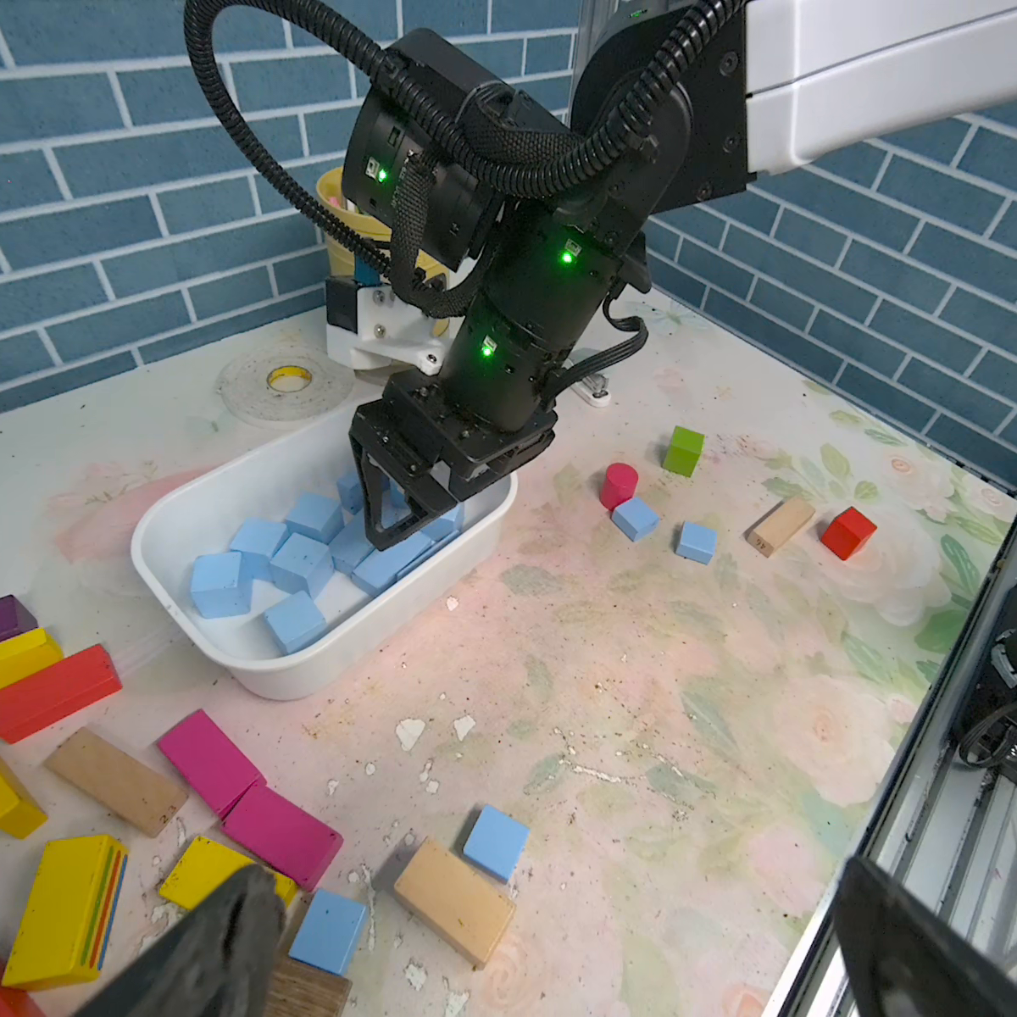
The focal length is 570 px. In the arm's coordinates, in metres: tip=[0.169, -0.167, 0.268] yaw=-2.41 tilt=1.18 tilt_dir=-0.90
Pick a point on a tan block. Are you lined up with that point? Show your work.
Tan block: at (454, 900)
Spot straight below the gripper: (480, 1002)
Offset right in the picture ≈ -0.018 m
Offset up in the picture ≈ 0.037 m
Picture right, in the arm's axes = (cos(yaw), sin(yaw)) = (cos(-2.41), sin(-2.41)) = (-0.744, -0.668)
Picture up, in the arm's axes = (-sin(yaw), cos(yaw)) = (0.668, -0.744)
Move = offset right × picture right + offset up × picture up = -0.018 × (-0.744, -0.668) + 0.037 × (0.668, -0.744) = (0.038, -0.016) m
New position = tip + move = (0.169, -0.167) + (0.038, -0.016) = (0.207, -0.183) m
Distance to move = √(0.038² + (-0.016)²) = 0.041 m
Lined up (within 0.02 m)? 0.041 ≥ 0.02, so no
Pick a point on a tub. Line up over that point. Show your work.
Tub: at (323, 671)
Spot straight below the gripper: (480, 1002)
Offset right in the picture ≈ -0.112 m
Offset up in the picture ≈ 0.152 m
Picture right, in the arm's axes = (cos(yaw), sin(yaw)) = (cos(-2.41), sin(-2.41)) = (-0.744, -0.668)
Picture up, in the arm's axes = (-sin(yaw), cos(yaw)) = (0.668, -0.744)
Move = offset right × picture right + offset up × picture up = -0.112 × (-0.744, -0.668) + 0.152 × (0.668, -0.744) = (0.185, -0.038) m
New position = tip + move = (0.169, -0.167) + (0.185, -0.038) = (0.354, -0.205) m
Distance to move = √(0.185² + (-0.038)²) = 0.189 m
Already lined up (within 0.02 m)? 0.189 ≥ 0.02, so no
